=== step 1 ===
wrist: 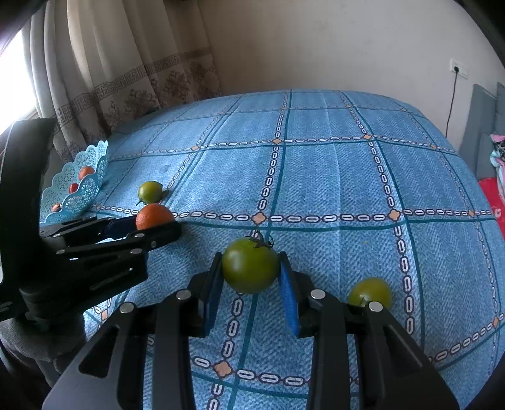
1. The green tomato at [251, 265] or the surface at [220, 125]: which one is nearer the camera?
green tomato at [251, 265]
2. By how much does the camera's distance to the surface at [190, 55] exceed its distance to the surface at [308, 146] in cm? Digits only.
54.0
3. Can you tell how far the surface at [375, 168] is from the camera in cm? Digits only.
18.2
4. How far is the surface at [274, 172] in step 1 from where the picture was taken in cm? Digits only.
21.3
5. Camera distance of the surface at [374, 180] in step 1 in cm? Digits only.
17.3
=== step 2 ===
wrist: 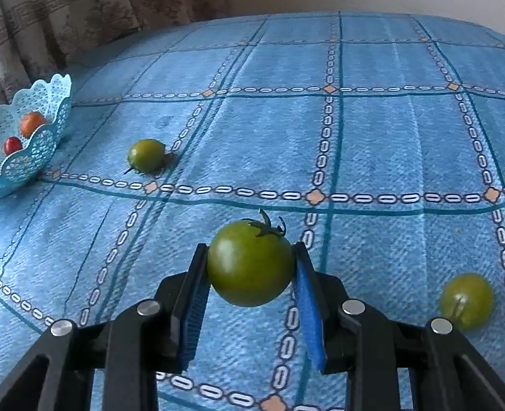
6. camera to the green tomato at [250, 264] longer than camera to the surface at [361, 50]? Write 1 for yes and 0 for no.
0
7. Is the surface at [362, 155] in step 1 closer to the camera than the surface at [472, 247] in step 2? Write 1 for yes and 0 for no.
0
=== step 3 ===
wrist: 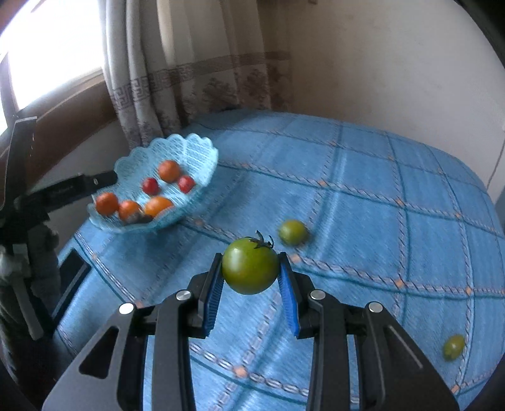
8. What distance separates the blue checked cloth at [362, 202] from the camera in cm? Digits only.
23.9
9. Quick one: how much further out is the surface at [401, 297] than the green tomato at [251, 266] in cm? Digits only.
4.2
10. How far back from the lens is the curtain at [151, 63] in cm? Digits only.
29.6
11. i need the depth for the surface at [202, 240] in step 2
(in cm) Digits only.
18.8
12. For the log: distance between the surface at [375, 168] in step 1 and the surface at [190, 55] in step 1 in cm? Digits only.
109.1
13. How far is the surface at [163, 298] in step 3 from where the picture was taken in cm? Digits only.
17.8
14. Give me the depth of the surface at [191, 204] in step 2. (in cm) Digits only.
20.7
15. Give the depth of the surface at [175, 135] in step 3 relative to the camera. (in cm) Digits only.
31.9
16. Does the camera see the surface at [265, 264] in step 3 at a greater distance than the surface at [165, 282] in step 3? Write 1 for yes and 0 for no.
0
